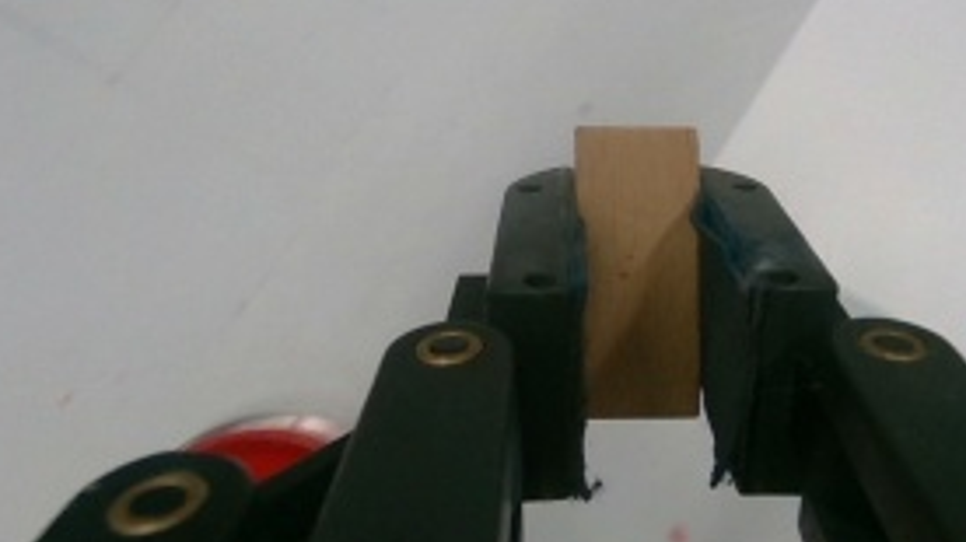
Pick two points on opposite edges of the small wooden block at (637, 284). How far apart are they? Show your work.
Real size ≈ 4.0 cm
Edge pixels: (637, 127), (637, 414)
Size in the image = 414 - 127 = 287 px
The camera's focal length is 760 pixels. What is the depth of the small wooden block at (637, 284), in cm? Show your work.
Depth = focal length · real size / size in the image = 760 · 4.0 / 287 = 10.6 cm
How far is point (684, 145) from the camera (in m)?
0.105
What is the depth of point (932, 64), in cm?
20.6
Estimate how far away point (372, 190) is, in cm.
21.3
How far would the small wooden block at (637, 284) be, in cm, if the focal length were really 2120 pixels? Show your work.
Depth = focal length · real size / size in the image = 2120 · 4.0 / 287 = 29.5 cm
